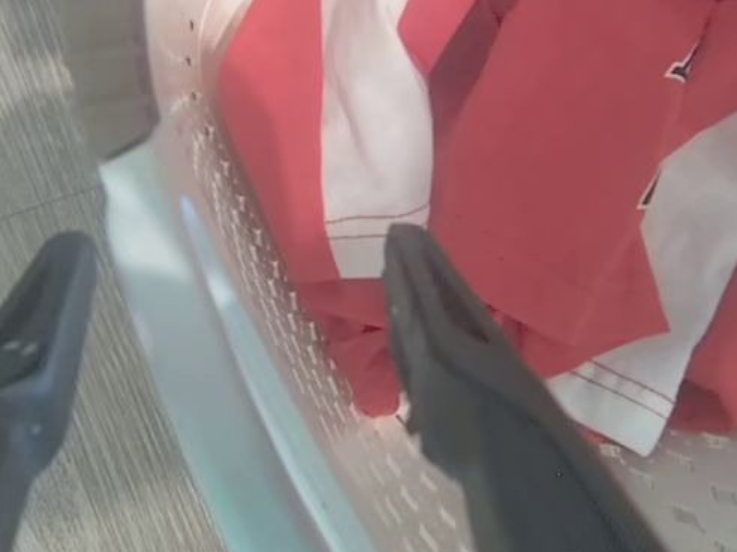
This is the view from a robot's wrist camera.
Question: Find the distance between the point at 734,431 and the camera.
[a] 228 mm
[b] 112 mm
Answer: a

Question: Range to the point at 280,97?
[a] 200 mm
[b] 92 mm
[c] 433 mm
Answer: a

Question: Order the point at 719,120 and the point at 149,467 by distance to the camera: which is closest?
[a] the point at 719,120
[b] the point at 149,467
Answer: a

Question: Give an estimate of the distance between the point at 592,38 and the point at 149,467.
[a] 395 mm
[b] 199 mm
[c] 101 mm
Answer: b

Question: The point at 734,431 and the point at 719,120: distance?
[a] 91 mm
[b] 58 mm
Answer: a

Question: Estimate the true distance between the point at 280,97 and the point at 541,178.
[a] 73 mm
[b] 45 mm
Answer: a

